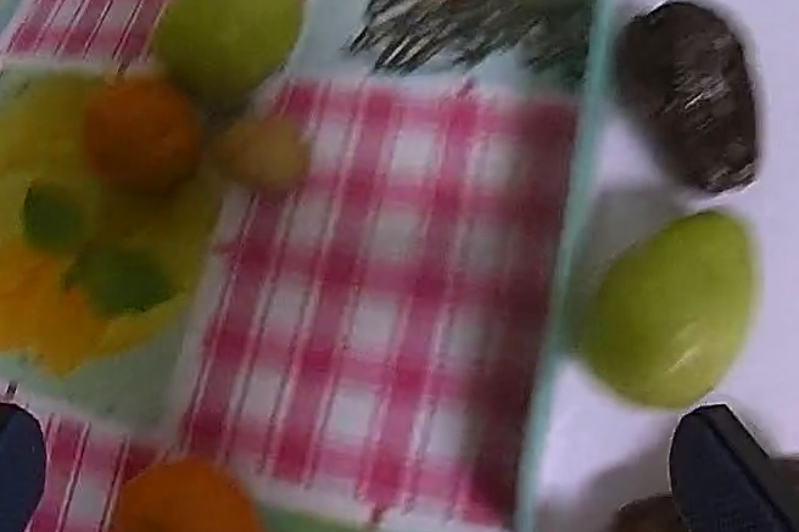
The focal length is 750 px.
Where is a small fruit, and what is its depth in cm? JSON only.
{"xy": [262, 154], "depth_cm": 20.9}
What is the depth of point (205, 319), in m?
0.214
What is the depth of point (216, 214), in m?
0.226
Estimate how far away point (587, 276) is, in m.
0.190
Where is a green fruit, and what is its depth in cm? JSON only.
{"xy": [229, 32], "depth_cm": 21.6}
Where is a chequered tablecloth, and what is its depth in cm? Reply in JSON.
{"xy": [394, 214], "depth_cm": 21.5}
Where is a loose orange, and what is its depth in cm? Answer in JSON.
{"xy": [189, 527], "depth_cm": 16.1}
